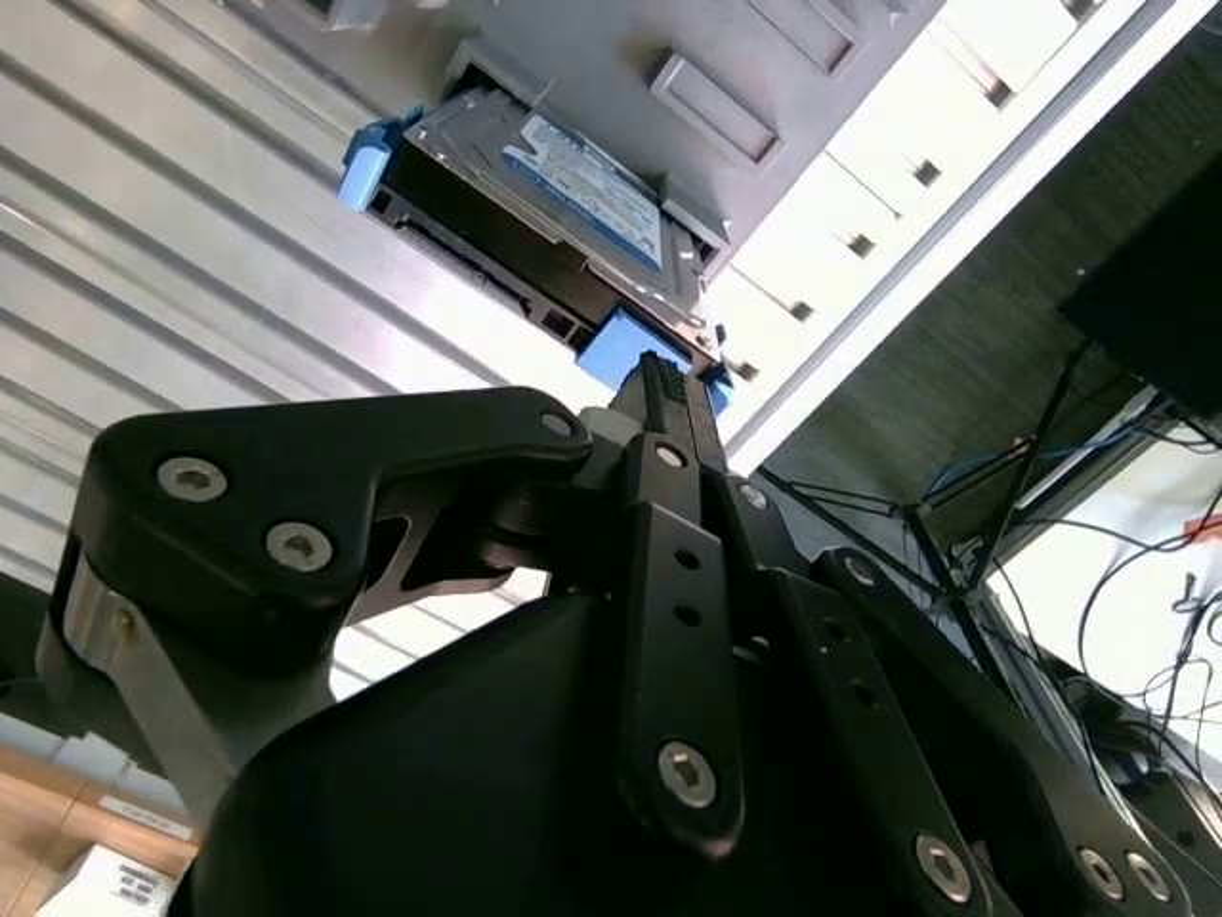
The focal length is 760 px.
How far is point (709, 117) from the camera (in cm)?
30.5
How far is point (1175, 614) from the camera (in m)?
1.351
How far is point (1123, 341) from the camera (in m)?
1.058
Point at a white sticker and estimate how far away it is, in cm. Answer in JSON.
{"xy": [562, 161], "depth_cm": 25.4}
